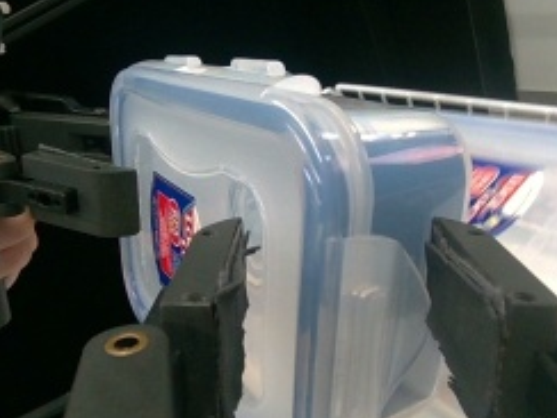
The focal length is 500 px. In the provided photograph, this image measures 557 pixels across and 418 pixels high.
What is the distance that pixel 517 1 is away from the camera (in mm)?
1625

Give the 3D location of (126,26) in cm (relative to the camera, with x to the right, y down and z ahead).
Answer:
(-33.1, -39.9, 111.6)

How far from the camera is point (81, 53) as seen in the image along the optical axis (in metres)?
1.078

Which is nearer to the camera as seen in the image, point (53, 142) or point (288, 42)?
point (53, 142)

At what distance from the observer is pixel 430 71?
138.5cm

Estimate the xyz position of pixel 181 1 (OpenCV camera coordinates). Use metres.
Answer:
(-0.221, -0.475, 1.165)

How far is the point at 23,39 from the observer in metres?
1.014

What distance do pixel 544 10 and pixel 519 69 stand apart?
0.766ft

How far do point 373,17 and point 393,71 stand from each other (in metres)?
0.174

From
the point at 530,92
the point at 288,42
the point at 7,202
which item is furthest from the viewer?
the point at 530,92

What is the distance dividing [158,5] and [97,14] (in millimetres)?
140

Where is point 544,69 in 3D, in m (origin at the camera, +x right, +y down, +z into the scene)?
(0.922, -0.482, 1.700)

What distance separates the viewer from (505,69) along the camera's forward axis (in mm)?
1734

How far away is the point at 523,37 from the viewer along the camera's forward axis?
5.527 feet

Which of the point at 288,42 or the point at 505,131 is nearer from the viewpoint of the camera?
the point at 505,131

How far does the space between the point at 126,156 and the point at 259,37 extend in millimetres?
1180

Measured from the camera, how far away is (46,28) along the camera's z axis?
1.032 meters

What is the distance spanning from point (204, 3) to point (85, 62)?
314 millimetres

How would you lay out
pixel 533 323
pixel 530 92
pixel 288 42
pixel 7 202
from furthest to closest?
pixel 530 92, pixel 288 42, pixel 7 202, pixel 533 323

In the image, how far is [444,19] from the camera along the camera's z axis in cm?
126.2

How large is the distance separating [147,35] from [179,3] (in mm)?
107

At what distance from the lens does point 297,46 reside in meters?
1.381
